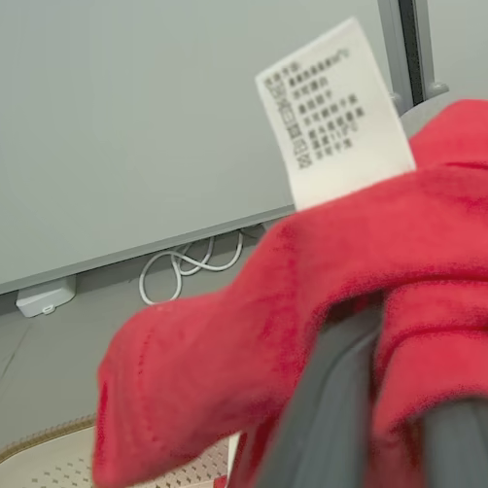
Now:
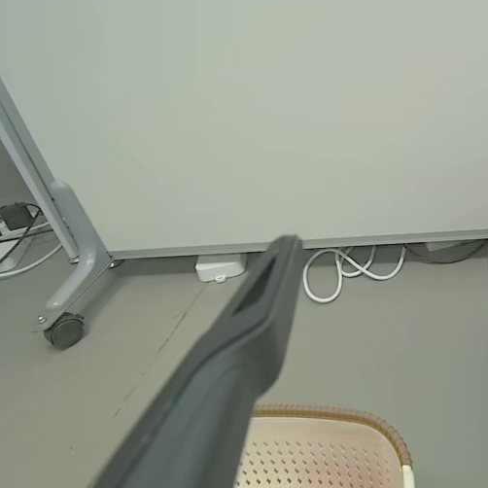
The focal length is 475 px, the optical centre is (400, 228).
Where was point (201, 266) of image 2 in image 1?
[23, 302]
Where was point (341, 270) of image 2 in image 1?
[179, 270]
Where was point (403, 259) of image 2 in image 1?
[241, 244]
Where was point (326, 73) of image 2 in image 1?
[102, 72]
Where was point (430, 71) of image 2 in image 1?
[211, 55]
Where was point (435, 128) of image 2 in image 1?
[234, 111]
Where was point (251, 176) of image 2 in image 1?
[50, 194]
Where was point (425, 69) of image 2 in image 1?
[206, 54]
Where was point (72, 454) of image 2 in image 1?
out of view
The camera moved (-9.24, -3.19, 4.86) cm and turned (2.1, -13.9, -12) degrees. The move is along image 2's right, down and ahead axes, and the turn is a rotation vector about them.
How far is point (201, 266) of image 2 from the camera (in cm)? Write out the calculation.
In image 1: (23, 302)
Lens distortion: too large to triangulate
Depth by eye ≈ 95.2 cm
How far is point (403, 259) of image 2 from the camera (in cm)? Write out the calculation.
In image 1: (241, 244)
Lens distortion: small
With the camera's turn undone = (241, 244) rotated by (-2.1, 13.9, 12) degrees = (359, 240)
Parallax in x = 359 - 403 = -44 px
Pixels from centre = 359 - 400 = -41 px
Depth = (focal length * move right - pixels from centre * move ahead) / parallax = (475 * (-9.24) - (-41) * 4.86) / (-44) = (-4389 - (-199.26)) / (-44) = -4189.74 / (-44) = 95.2 cm
